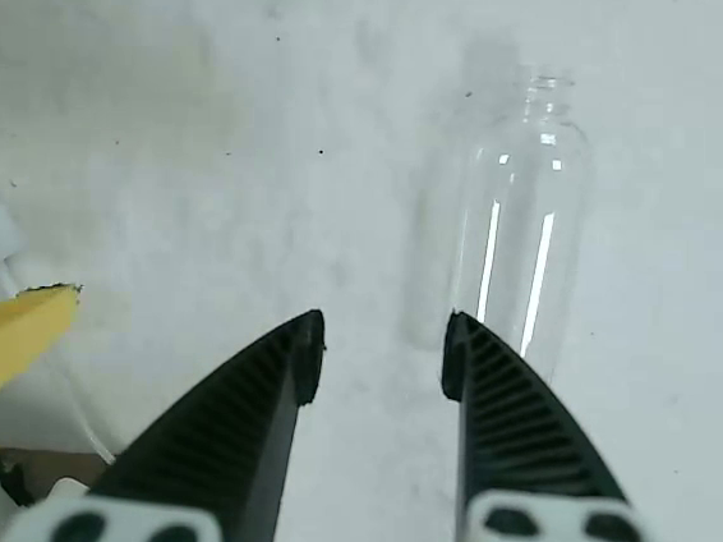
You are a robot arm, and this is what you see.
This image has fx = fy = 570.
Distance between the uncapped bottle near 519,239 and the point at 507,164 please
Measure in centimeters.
Roughly 2.9 cm.
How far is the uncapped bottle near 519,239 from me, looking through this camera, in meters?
The depth is 0.219 m.
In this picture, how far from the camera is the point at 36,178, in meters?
Close to 0.195 m.
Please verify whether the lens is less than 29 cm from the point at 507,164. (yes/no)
yes
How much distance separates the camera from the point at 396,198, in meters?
The camera is 0.211 m from the point at 396,198.
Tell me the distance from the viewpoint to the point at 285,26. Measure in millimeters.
Estimated at 190 mm.
